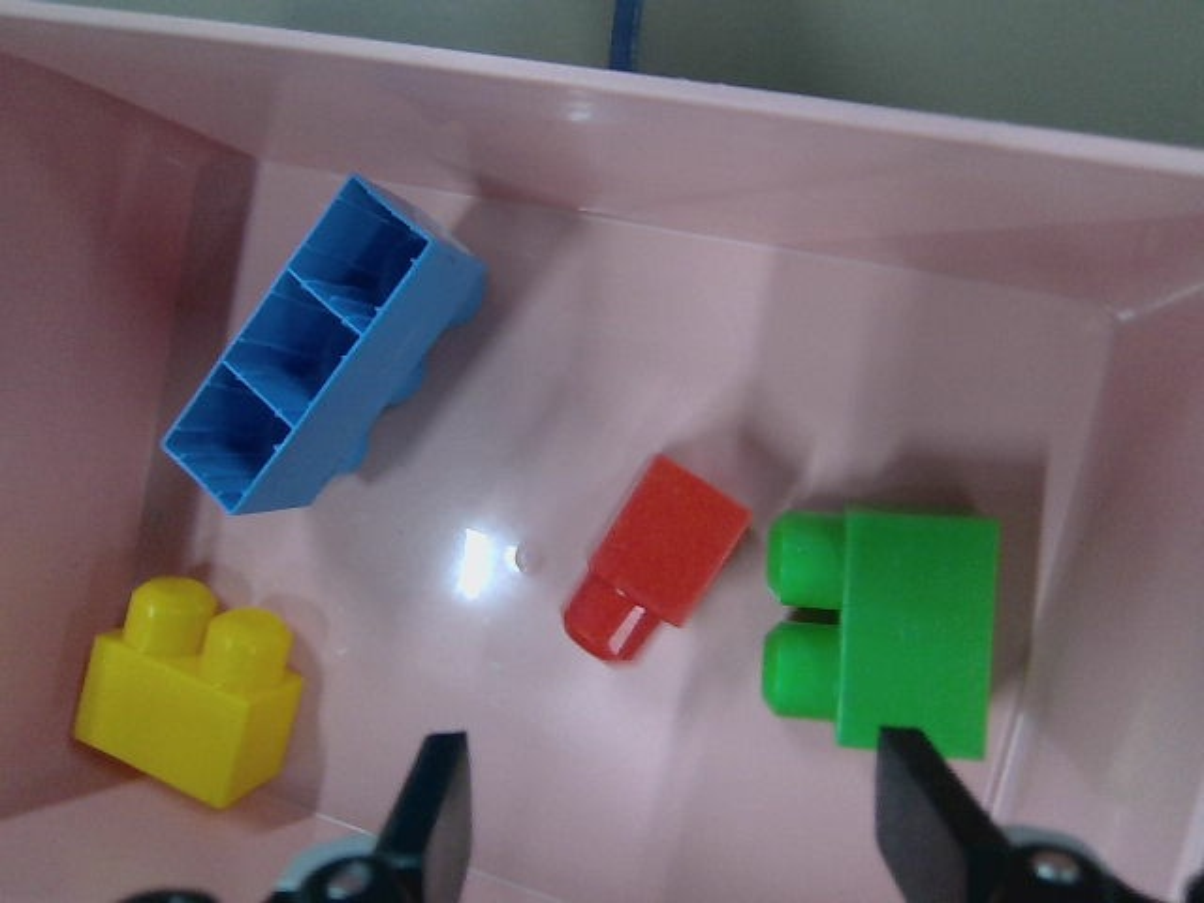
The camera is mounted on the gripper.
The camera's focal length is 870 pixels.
(1) Grasp planning: width of the yellow block?
Solution: 6.9 cm.
(2) How far is the yellow block from me, looking through this camera?
Solution: 28.1 cm.
